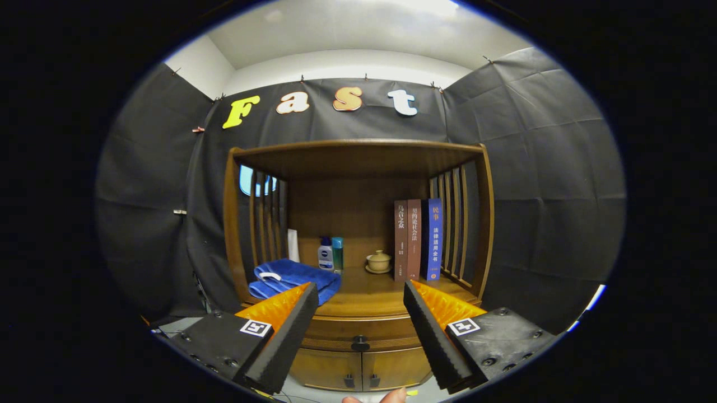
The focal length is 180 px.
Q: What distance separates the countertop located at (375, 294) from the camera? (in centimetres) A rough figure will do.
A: About 41 cm.
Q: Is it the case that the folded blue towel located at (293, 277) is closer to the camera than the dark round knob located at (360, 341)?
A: No.
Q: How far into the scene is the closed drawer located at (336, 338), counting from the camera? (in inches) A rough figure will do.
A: About 12 in.
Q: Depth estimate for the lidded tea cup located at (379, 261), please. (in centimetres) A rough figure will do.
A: About 55 cm.
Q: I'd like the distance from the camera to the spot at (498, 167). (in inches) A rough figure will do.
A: About 29 in.
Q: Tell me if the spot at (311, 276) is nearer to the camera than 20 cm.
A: No.
